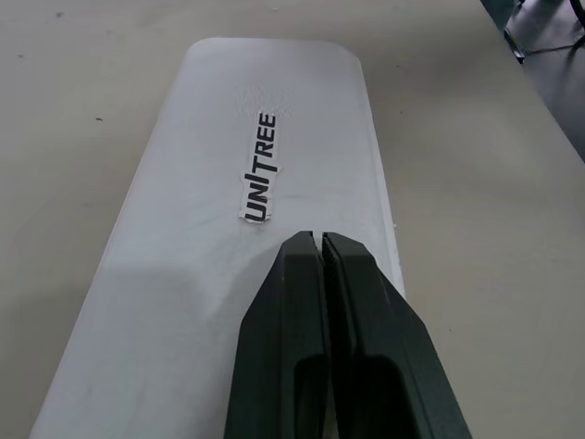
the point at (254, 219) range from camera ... 4.3 inches.
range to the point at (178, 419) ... 3.0 inches.
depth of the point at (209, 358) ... 3.3 inches.
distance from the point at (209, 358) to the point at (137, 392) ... 0.7 inches.
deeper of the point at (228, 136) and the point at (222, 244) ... The point at (228, 136).
